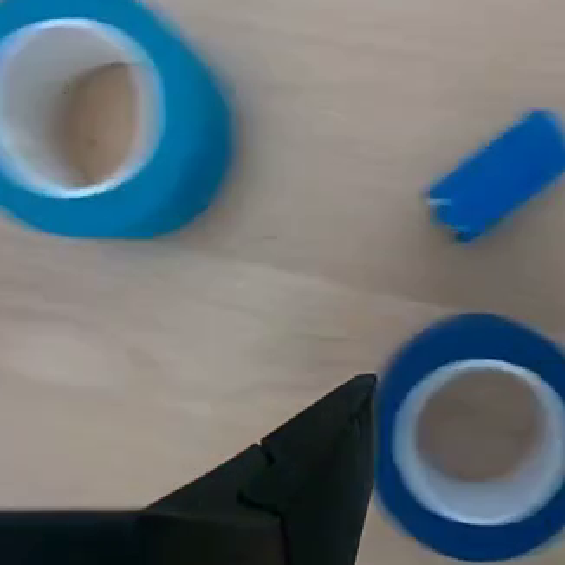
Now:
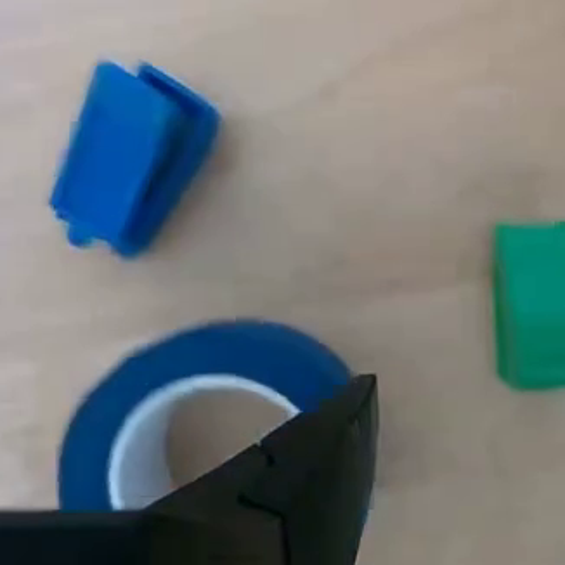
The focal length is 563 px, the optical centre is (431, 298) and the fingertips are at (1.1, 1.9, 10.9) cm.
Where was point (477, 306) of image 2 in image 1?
out of view
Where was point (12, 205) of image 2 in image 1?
[386, 175]
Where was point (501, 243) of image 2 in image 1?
out of view
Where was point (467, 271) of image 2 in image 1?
out of view
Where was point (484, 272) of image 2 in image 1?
out of view
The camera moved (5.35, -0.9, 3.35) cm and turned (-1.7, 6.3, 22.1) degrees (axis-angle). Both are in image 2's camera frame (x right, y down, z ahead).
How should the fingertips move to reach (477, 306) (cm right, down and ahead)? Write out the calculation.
Match in image 1: out of view, so can't triangulate
Depth ≈ 14.5 cm
Right of the camera = (x - centre x) · depth / focal length = (477 - 431) · 14.5 / 563 = 1.2 cm
Down from the camera = (y - centre y) · depth / focal length = (306 - 298) · 14.5 / 563 = 0.2 cm
From the fingertips = (right, down, depth) - fingertips = (1.2, 0.2, 14.5) - (1.1, 1.9, 10.9) = (0.1, -1.7, 3.6) cm
Between the fingers? no
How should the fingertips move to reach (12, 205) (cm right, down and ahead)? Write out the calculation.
Match in image 1: (386, 175)
Lens distortion: small
Without the rotation = (386, 175) rotated by (1.7, -6.3, -22.1) degrees = (276, 194)
Parallax in x = 276 - 12 = 264 px
Pixels from centre = 276 - 431 = -155 px
Depth = (focal length · move right - pixels from centre · move ahead) / parallax = (563 · 5.35 - (-155) · 3.35) / 264 = (3012.05 - (-519.25)) / 264 = 3531.3 / 264 = 13.4 cm
Right of the camera ≈ -10.1 cm
Down from the camera ≈ -2.3 cm
From the fingertips = (right, down, depth) - fingertips = (-10.1, -2.3, 13.4) - (1.1, 1.9, 10.9) = (-11.2, -4.2, 2.5) cm
Between the fingers? no
